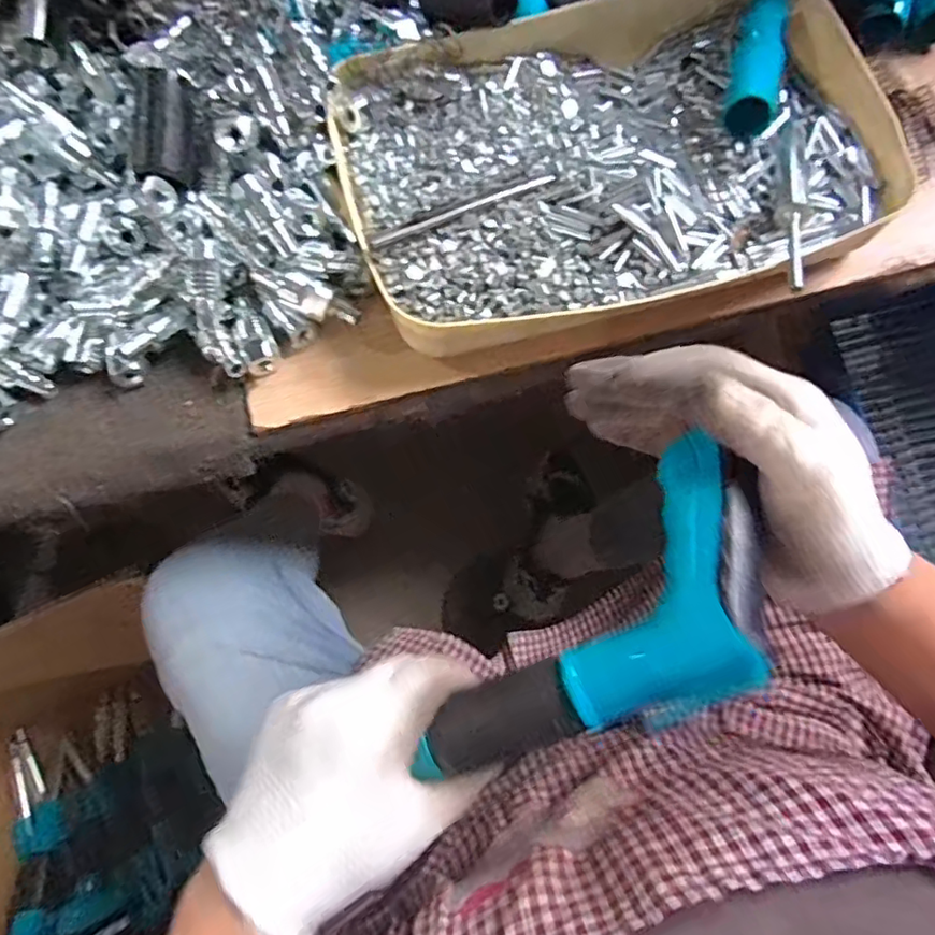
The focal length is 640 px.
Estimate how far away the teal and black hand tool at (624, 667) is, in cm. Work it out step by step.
Edge pixels: (718, 442), (420, 781)
Real span parallel to the image plane: about 18.7 cm
Span in pixels = sqrt((718 - 420)^2 + (781 - 442)^2) = 451 px
Distance = focal length * real span / span in pixels = 640 * 18.7 / 451 = 26.5 cm
